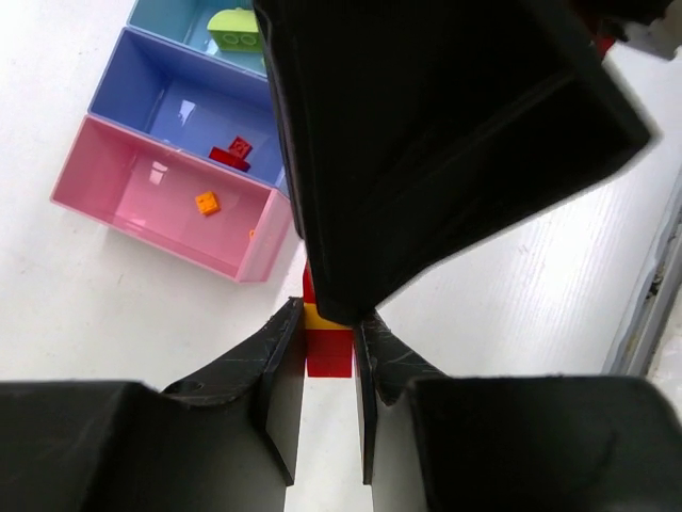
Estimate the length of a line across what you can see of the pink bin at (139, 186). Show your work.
Actual size ≈ 17.7 cm
Opposite edges: (68, 157), (280, 245)
Size in pixels = √((280 - 68)² + (245 - 157)²) = 230 px
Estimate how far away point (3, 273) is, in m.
0.40
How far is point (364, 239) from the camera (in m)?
0.10
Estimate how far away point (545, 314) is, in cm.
35.2
